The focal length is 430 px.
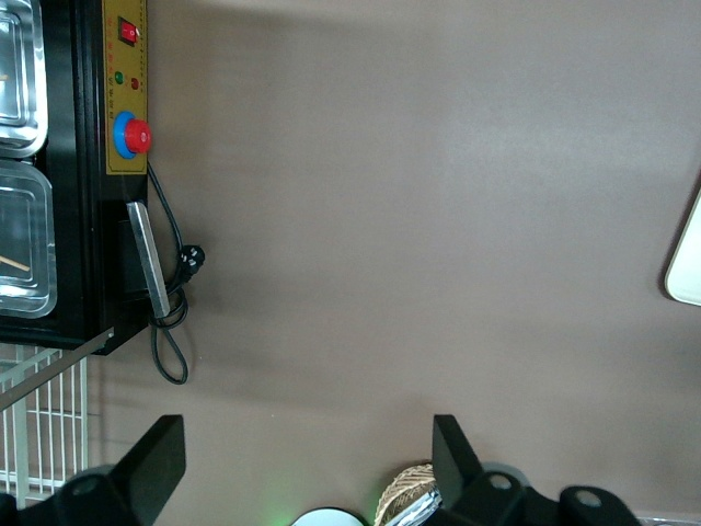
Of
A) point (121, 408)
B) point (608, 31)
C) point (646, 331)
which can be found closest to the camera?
point (608, 31)

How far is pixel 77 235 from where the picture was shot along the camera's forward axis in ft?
1.527

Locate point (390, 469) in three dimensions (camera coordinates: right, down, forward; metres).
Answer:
(0.060, 0.325, 0.686)

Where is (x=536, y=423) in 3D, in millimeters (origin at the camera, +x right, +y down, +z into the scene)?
(285, 242, 660)

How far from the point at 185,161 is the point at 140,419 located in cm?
42.2

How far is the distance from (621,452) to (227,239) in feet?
2.270

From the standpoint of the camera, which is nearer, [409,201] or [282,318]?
[409,201]

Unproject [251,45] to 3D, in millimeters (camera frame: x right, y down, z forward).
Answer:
(-133, -291, 552)

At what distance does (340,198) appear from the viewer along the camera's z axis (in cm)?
58.9

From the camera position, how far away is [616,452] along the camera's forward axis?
66.7 centimetres

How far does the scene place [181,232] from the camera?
612 mm

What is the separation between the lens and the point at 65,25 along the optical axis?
42.5 centimetres

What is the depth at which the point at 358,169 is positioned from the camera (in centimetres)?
57.9

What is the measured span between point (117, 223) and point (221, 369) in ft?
0.890

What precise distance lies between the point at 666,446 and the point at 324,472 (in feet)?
1.772

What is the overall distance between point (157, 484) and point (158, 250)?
55.7 centimetres

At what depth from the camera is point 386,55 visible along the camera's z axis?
54.5 centimetres

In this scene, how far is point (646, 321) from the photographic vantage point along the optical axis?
614 mm

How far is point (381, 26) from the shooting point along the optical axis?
538 millimetres

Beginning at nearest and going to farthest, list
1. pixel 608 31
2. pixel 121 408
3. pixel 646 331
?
pixel 608 31 < pixel 646 331 < pixel 121 408

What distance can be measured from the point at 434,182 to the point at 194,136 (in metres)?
0.334

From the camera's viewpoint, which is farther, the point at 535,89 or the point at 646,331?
the point at 646,331
